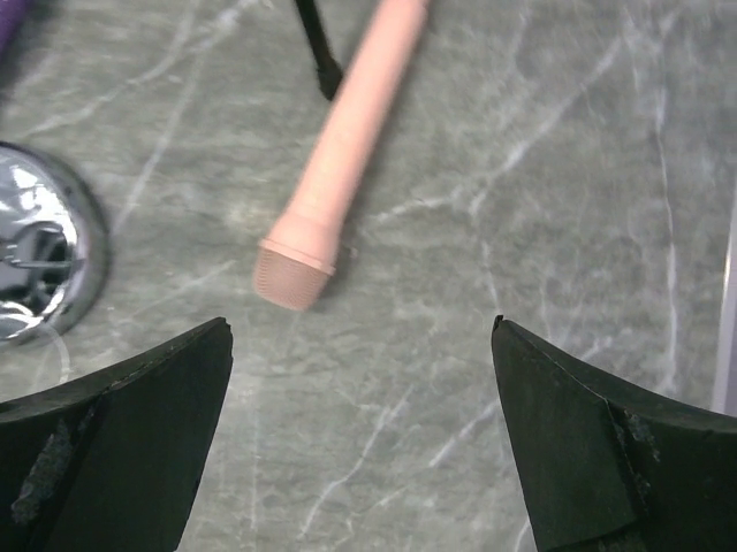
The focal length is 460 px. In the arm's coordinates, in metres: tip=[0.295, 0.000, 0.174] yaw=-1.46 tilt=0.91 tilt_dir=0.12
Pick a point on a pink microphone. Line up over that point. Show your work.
Pink microphone: pixel (295, 263)
Spot straight below the gripper: (376, 307)
Offset right in the image ≈ -0.046 m
Offset up in the image ≈ 0.027 m
Image right, in the arm's axes = (cos(yaw), sin(yaw)) = (cos(-1.46), sin(-1.46)) = (0.111, -0.994)
Image up, in the arm's axes = (-sin(yaw), cos(yaw)) = (0.994, 0.111)
Move = offset right · image right + offset up · image up = -0.046 · (0.111, -0.994) + 0.027 · (0.994, 0.111) = (0.022, 0.049) m
Goal = tip + move = (0.295, 0.000) + (0.022, 0.049) = (0.317, 0.049) m
Distance to move = √(0.022² + 0.049²) = 0.054 m
Lined up already (within 0.02 m)? 0.054 ≥ 0.02, so no
